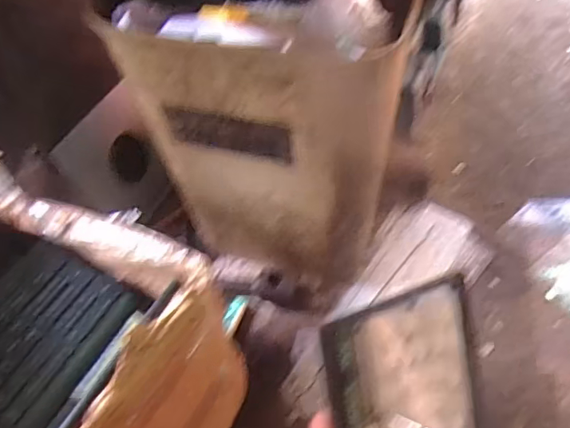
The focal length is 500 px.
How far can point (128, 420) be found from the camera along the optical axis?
1.500 ft

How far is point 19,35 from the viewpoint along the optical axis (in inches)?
27.63

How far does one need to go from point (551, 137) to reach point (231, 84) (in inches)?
31.36

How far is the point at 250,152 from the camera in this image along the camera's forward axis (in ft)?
2.160

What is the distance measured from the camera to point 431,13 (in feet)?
3.568

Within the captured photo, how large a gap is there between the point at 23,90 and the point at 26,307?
331 millimetres

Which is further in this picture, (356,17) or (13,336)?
(13,336)

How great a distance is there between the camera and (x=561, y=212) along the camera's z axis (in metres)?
0.949

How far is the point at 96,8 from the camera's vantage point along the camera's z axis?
564mm

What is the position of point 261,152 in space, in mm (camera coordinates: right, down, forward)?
(-30, -79, 652)

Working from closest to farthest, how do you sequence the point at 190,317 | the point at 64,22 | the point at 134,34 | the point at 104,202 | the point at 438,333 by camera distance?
the point at 438,333
the point at 190,317
the point at 134,34
the point at 64,22
the point at 104,202

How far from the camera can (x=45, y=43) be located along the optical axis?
74.4cm

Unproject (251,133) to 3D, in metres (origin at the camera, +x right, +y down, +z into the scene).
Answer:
(-0.041, -0.100, 0.624)

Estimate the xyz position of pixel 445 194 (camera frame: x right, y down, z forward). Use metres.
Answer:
(0.333, -0.041, 1.025)

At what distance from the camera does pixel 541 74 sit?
1.180m

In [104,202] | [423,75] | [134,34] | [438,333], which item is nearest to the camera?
[438,333]

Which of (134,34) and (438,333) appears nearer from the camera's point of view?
(438,333)

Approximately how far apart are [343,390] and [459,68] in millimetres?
1092

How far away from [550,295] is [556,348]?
0.093m

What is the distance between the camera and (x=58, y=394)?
55.9cm

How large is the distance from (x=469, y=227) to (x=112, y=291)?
64.6 cm

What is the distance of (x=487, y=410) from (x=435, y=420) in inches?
18.96

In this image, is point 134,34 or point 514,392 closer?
point 134,34
